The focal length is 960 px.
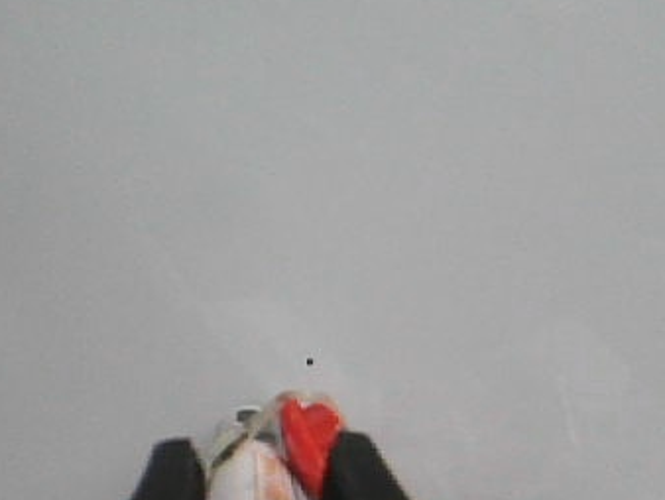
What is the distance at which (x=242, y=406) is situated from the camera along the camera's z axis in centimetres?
22.7

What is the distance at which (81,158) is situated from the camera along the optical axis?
0.263m

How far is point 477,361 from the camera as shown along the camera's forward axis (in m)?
0.193

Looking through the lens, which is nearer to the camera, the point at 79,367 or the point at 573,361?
the point at 573,361

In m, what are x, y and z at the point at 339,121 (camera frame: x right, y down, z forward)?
(0.001, -0.028, 0.213)

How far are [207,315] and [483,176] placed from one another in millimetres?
80

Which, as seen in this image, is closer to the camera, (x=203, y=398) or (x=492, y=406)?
(x=492, y=406)

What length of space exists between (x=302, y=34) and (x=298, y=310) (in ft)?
0.205

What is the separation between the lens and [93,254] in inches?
10.21

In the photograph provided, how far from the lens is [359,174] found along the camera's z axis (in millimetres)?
209

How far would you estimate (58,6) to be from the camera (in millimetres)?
270

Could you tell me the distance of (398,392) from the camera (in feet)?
0.666

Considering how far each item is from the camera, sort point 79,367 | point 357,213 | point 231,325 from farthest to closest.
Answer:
point 79,367 > point 231,325 > point 357,213

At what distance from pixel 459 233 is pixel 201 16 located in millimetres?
90

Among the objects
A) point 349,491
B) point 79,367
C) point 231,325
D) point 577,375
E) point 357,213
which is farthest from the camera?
point 79,367

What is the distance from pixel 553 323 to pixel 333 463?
0.090 m

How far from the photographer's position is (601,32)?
7.09 inches

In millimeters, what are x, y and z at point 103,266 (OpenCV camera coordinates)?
(-62, 5, 257)

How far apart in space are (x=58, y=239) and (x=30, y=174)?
23 mm

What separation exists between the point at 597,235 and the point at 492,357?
0.031 meters

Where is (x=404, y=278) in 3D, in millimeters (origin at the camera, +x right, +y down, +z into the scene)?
(15, 6, 203)

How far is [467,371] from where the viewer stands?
0.194 m

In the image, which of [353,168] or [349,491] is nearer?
[349,491]
